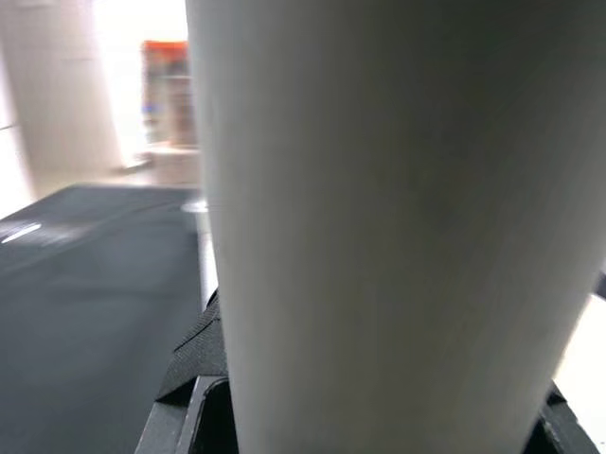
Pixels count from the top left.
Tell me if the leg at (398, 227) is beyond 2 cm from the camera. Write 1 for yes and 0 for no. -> 1
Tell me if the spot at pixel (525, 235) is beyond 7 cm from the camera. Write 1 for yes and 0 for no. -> 0
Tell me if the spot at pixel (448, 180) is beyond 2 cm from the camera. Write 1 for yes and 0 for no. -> 1
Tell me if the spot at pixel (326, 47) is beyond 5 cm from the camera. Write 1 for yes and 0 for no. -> 0
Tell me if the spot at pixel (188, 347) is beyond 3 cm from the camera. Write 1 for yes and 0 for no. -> 1
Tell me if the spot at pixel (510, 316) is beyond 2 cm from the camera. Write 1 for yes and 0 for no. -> 1
